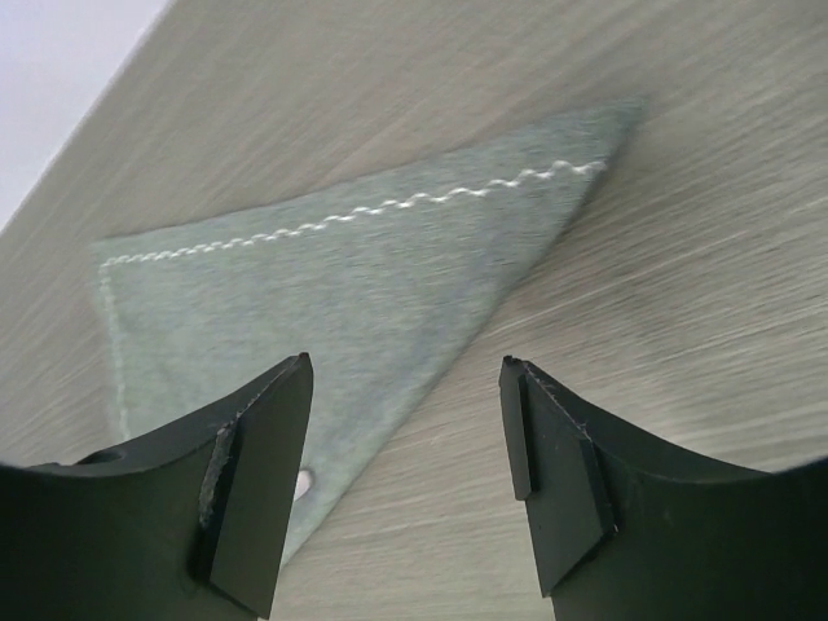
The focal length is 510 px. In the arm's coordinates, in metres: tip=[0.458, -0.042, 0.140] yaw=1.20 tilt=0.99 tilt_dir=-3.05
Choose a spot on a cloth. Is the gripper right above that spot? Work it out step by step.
Cloth: at (375, 272)
Spot straight below the gripper: (544, 342)
Gap right in the image ≈ -0.100 m
Gap up in the image ≈ 0.035 m
Image right, in the arm's axes = (cos(yaw), sin(yaw)) = (cos(1.20), sin(1.20)) = (0.362, 0.932)
Image up, in the arm's axes = (-sin(yaw), cos(yaw)) = (-0.932, 0.362)
Move = gap right × image right + gap up × image up = -0.100 × (0.362, 0.932) + 0.035 × (-0.932, 0.362) = (-0.069, -0.081) m
Target = tip + move = (0.458, -0.042) + (-0.069, -0.081) = (0.389, -0.123) m
Length of the move = √((-0.069)² + (-0.081)²) = 0.106 m
Lined up (within 0.02 m)? 0.106 ≥ 0.02, so no
